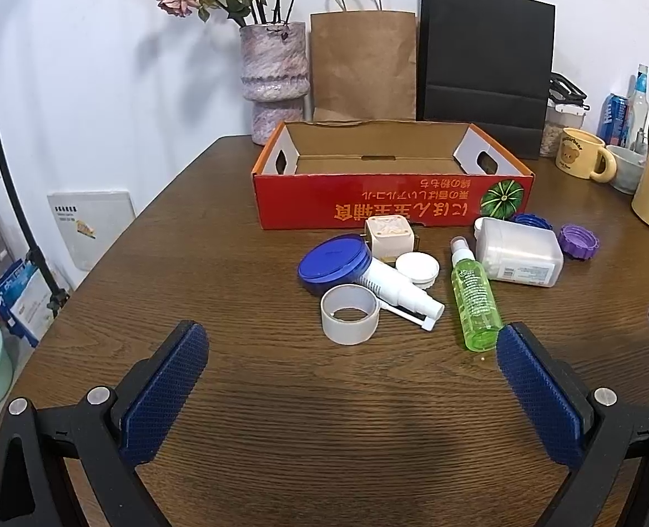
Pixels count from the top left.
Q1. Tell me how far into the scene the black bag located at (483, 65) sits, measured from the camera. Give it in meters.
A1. 0.481 m

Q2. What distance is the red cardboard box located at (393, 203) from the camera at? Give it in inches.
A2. 14.2 in

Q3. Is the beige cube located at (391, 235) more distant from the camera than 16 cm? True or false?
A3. true

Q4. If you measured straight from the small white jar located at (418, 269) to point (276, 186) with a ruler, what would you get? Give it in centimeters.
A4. 16.7 cm

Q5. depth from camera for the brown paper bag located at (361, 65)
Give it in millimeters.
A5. 551 mm

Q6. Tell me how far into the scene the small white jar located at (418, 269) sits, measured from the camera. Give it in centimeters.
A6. 30.2 cm

